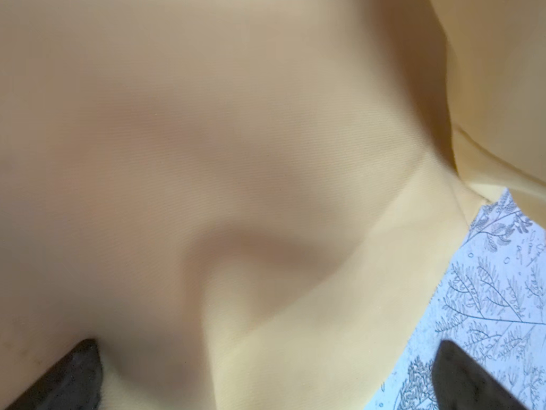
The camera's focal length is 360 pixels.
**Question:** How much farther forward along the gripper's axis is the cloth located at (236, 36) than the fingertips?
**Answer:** 42 millimeters

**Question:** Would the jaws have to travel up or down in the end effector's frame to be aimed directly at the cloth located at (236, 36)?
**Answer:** up

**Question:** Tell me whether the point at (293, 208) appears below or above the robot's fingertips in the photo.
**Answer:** above

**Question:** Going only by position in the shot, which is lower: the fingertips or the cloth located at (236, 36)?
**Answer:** the fingertips

